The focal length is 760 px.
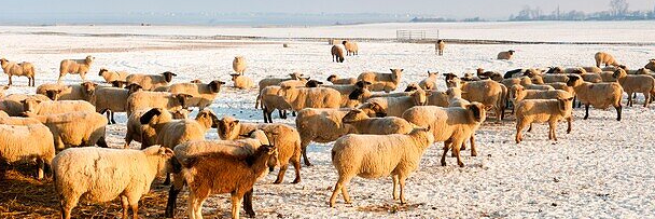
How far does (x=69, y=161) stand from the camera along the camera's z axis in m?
8.81

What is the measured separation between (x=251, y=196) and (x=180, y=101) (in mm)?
8730

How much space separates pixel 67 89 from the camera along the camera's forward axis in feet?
68.3

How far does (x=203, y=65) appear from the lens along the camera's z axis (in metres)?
39.9

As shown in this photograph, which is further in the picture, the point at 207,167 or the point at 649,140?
the point at 649,140

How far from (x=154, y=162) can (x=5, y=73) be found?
27.9 m

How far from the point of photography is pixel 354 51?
5004 cm

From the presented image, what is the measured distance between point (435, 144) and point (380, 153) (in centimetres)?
615

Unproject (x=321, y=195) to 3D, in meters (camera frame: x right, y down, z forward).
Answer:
(-0.09, 1.30, 11.43)

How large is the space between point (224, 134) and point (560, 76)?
15.3 metres

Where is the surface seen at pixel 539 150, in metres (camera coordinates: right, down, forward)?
(4.39, 0.85, 15.63)

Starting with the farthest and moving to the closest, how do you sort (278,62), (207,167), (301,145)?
(278,62) → (301,145) → (207,167)

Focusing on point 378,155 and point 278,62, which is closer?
point 378,155

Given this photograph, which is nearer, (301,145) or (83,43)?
(301,145)

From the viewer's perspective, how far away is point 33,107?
15263mm

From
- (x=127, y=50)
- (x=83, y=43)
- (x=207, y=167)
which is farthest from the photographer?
(x=83, y=43)

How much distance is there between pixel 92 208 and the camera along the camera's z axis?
10.0 metres

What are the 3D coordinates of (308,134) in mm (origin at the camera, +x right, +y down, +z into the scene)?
(-341, 451, 13778)

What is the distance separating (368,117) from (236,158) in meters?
5.02

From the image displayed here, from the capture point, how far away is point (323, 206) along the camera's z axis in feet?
35.3

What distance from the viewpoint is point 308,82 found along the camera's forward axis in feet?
70.7

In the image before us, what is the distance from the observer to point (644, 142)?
16.5 meters

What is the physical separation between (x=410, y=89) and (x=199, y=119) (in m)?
8.02
